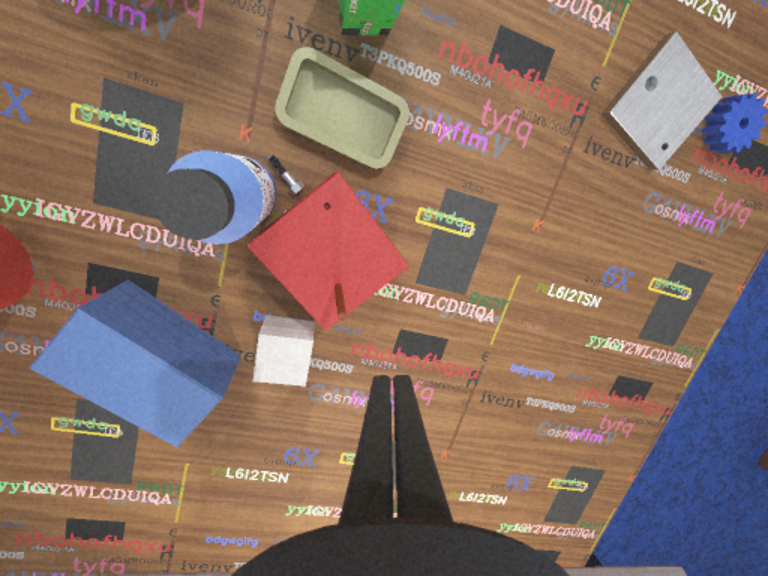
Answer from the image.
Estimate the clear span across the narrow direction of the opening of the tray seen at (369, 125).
About 36 mm

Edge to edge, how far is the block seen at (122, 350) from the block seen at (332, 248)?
About 78 mm

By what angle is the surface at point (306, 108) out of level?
About 0°

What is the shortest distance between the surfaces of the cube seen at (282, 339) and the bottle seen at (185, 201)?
About 71 mm

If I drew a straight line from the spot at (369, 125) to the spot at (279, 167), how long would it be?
About 68 mm

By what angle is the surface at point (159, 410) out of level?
About 0°

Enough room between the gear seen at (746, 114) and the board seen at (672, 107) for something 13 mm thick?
No

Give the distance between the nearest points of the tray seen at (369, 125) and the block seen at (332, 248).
About 12 mm

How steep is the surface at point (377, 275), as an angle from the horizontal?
About 0°

